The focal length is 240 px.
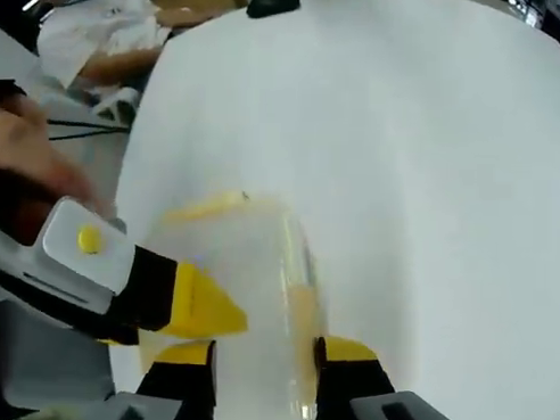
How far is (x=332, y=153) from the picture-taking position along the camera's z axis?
8.38 inches

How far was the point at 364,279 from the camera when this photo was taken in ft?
0.569

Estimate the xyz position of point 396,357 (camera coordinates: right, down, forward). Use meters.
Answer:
(0.094, 0.112, 0.146)

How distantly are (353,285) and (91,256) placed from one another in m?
0.170

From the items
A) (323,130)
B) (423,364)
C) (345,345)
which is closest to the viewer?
(345,345)

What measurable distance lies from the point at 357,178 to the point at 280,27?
0.949 ft

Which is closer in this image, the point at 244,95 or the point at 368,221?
the point at 368,221

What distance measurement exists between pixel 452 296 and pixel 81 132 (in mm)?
499

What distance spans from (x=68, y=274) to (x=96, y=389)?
305 millimetres

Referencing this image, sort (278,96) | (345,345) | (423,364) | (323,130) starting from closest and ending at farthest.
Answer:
(345,345)
(423,364)
(323,130)
(278,96)

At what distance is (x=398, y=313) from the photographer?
0.518 ft

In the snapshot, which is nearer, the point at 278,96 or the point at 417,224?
the point at 417,224

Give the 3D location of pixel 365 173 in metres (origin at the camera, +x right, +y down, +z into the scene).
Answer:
(0.075, -0.032, 0.199)

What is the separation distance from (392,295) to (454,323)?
65mm

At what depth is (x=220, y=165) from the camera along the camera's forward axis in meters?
0.241

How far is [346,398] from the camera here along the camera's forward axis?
0.196 feet

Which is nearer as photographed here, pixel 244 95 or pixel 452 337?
pixel 452 337

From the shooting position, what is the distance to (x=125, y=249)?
70 mm

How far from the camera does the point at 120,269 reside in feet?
0.214

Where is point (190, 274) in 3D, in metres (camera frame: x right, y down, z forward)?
(-0.032, 0.023, 0.079)

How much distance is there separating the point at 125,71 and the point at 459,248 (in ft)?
2.773

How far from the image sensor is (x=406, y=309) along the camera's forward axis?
15.7cm

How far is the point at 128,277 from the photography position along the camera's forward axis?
67mm
